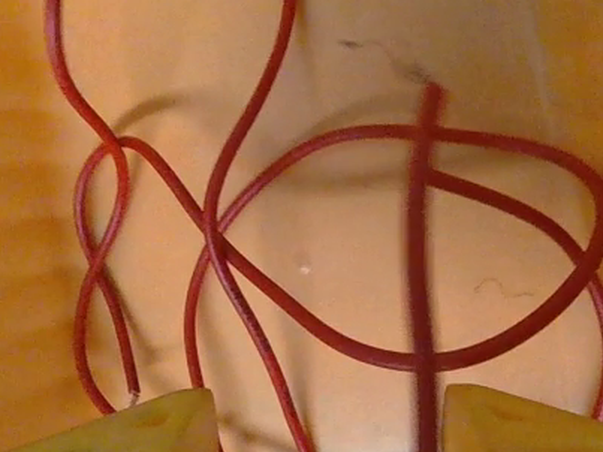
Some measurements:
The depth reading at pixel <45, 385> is sixteen centimetres.
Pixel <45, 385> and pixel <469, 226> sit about twelve centimetres from each other.
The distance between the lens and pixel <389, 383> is fifteen centimetres.
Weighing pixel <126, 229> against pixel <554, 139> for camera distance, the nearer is pixel <554, 139>.
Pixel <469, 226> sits thirteen centimetres from the camera.
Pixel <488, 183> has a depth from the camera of thirteen centimetres.
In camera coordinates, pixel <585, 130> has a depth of twelve centimetres.
